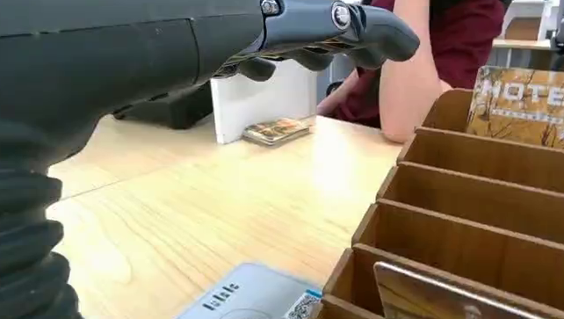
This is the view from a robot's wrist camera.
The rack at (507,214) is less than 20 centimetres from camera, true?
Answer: Yes.
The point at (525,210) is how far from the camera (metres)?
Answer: About 0.149 metres.
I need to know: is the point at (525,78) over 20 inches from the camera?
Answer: No.
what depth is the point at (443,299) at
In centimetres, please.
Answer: About 10.0 centimetres.
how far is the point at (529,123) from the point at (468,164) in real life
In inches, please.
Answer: About 1.4 inches.
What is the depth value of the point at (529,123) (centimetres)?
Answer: About 17.7 centimetres.
